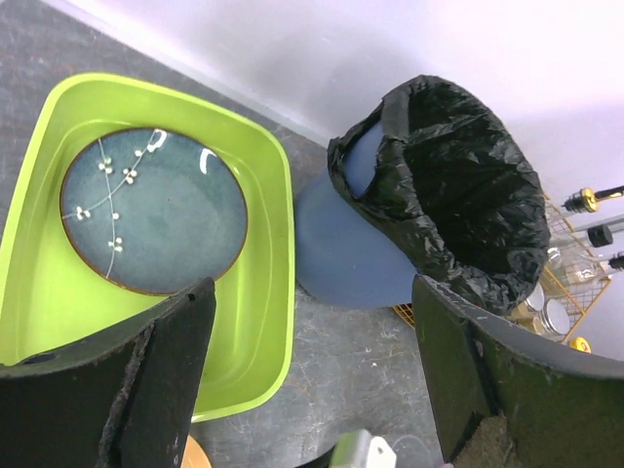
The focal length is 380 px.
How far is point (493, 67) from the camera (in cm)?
54.0
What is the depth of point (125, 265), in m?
0.42
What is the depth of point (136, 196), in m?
0.46
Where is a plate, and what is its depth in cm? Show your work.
Position in the image: (154, 207)
Opposite edges: (68, 238), (236, 181)
Apparent span = √((236 - 68)² + (238 - 181)²) = 177 px
Physical span ≈ 20.8 cm
Depth = focal length × physical span / apparent span = 380 × 20.8 / 177 = 44.7 cm
